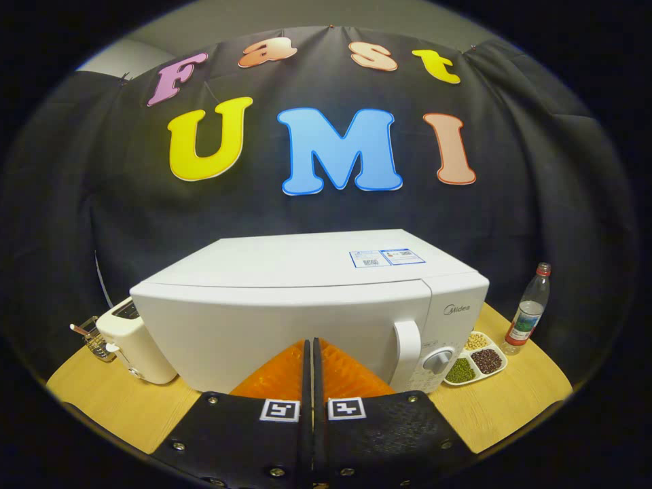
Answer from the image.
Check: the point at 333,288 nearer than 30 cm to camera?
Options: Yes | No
Yes
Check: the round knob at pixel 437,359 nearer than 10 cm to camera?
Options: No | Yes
No
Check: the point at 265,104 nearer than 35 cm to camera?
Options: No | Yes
No
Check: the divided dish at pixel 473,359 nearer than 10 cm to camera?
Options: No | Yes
No
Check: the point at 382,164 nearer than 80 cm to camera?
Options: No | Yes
Yes
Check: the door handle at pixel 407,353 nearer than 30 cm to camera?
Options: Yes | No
Yes
